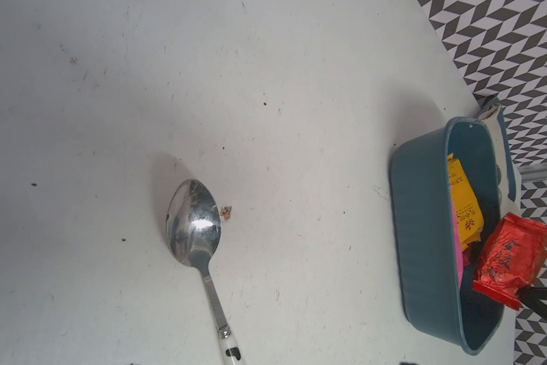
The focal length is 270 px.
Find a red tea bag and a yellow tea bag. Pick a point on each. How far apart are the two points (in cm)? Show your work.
Red tea bag: at (518, 247), depth ≈ 32.8 cm
Yellow tea bag: at (462, 194), depth ≈ 34.2 cm
Gap across the image ≈ 8.4 cm
Depth gap = 34.2 − 32.8 = 1.4 cm
Total distance = √(gap across the image² + depth gap²) = √(8.4² + 1.4²) = 8.5 cm
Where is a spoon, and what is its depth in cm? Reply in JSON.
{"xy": [192, 222], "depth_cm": 15.5}
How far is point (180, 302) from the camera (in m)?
0.168
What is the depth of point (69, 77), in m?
0.139
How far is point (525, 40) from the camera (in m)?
0.428
